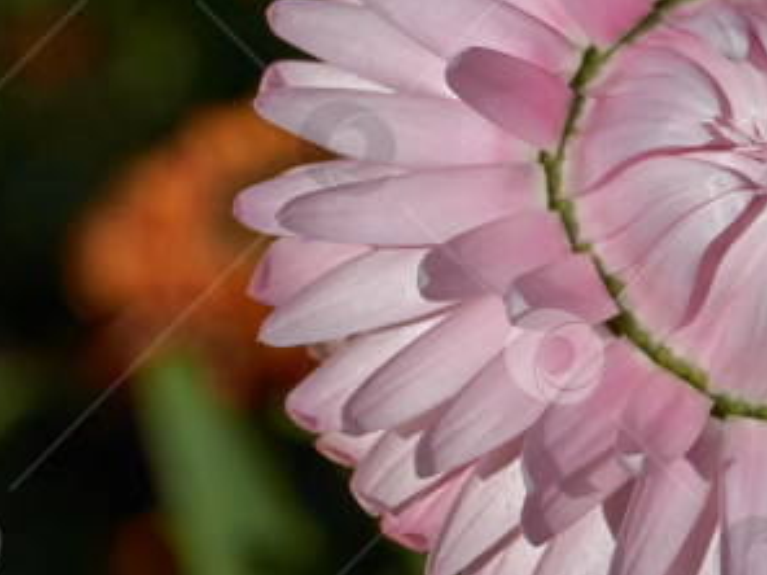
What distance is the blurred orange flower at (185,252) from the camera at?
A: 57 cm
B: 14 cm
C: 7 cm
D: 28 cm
D
